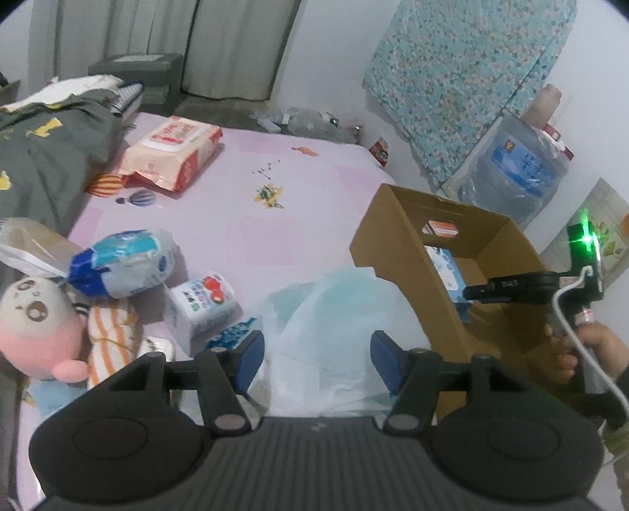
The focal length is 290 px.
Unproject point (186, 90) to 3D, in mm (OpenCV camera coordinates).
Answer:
(-991, -1338, 1763)

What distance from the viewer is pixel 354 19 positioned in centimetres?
138.5

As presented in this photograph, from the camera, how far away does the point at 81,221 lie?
0.936ft

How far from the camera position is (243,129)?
160.4cm

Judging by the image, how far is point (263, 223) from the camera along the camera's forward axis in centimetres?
40.2

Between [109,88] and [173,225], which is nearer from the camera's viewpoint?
[173,225]

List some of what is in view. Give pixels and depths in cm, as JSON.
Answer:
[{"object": "bed", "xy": [252, 220], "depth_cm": 39.8}, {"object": "white plastic bag", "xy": [326, 326], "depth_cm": 20.4}]

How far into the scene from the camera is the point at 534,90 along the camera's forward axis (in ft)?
2.287

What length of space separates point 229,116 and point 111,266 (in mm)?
1832

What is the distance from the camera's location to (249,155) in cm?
51.6

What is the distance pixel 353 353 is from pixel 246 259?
205 millimetres

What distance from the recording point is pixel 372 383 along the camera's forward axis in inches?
7.00

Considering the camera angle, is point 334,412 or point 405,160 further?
point 405,160

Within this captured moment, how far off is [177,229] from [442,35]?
1567mm

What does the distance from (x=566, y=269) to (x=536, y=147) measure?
0.332m

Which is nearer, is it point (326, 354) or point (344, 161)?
point (326, 354)

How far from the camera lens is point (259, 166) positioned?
1.632ft

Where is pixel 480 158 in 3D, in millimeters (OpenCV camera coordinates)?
(503, -337, 760)
